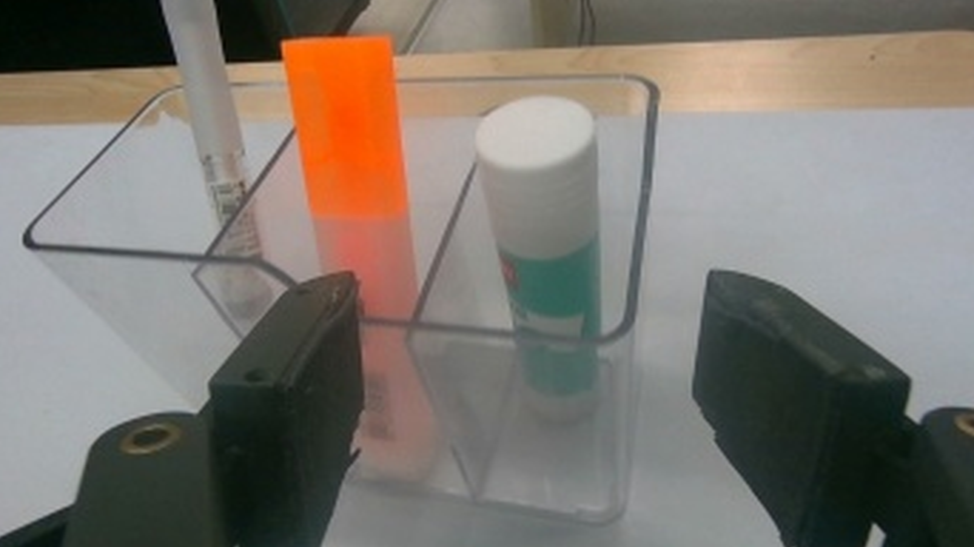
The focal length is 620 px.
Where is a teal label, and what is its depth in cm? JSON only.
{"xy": [551, 286], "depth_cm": 14.7}
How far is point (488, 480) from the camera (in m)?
0.172
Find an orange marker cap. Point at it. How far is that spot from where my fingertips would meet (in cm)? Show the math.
Where the fingertips would meet: at (534, 369), depth ≈ 11.2 cm
Orange marker cap: at (337, 66), depth ≈ 13.2 cm
Forward = object depth - fingertip depth = 13.2 - 11.2 = 2.0 cm
Right of the fingertips ≈ -4.1 cm
Down from the fingertips ≈ -6.3 cm
Distance = √(forward² + right² + down²) = √(2.0² + (-4.1)² + (-6.3)²) = 7.8 cm
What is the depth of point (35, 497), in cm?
21.0
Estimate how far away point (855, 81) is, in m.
0.316
